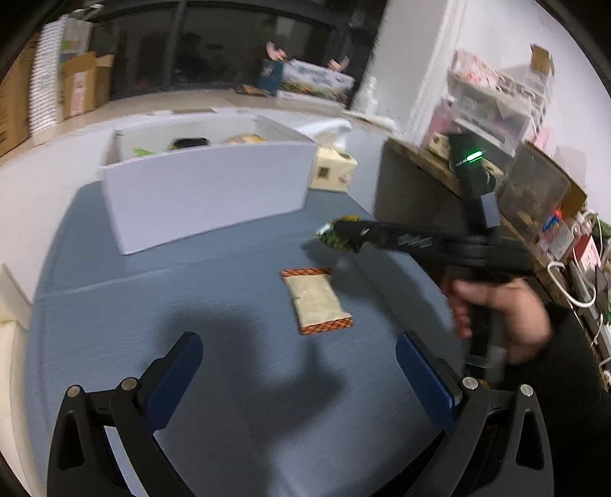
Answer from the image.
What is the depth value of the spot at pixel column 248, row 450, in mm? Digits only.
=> 139
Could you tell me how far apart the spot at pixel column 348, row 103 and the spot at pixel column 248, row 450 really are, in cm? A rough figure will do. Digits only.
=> 108
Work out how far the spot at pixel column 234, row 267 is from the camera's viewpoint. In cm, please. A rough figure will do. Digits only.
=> 27
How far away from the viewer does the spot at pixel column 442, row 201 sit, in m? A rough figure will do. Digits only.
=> 1.09
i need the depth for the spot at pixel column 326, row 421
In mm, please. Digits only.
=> 170
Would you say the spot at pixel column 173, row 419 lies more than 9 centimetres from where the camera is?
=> yep
